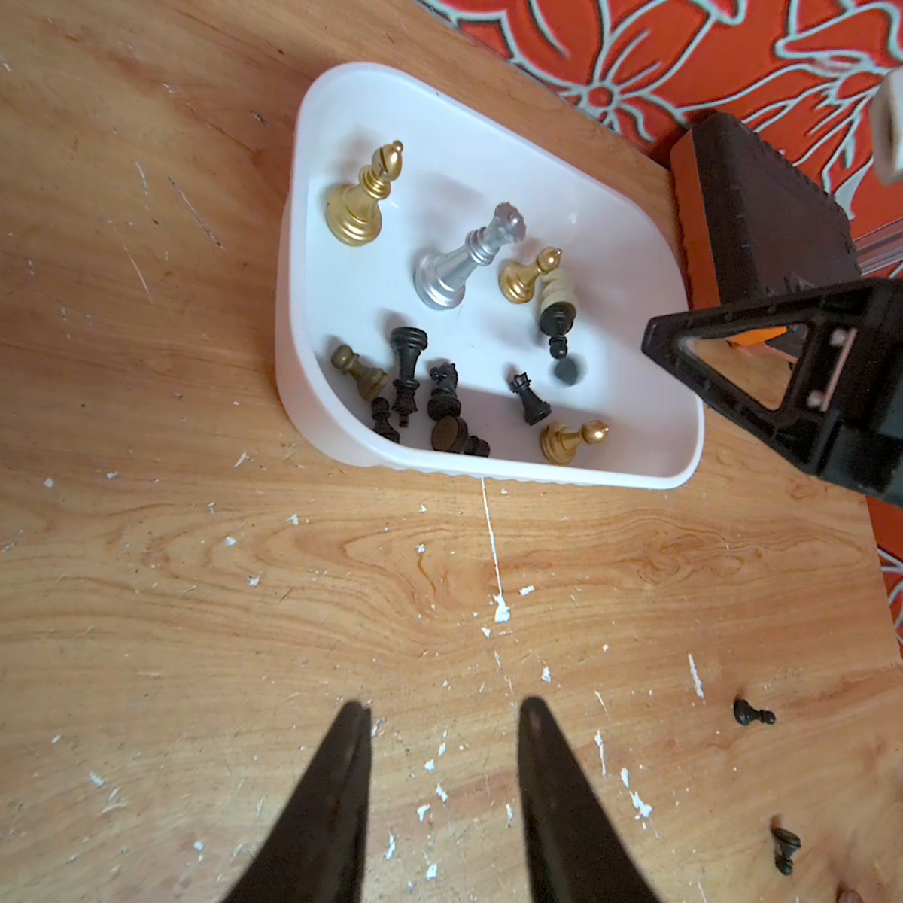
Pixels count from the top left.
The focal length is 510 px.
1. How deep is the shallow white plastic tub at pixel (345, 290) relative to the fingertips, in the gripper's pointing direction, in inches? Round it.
Around 8 in to go.
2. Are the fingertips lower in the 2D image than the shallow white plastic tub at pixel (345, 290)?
Yes.
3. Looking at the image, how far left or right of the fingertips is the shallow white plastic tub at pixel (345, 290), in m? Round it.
Roughly 0.05 m to the left.
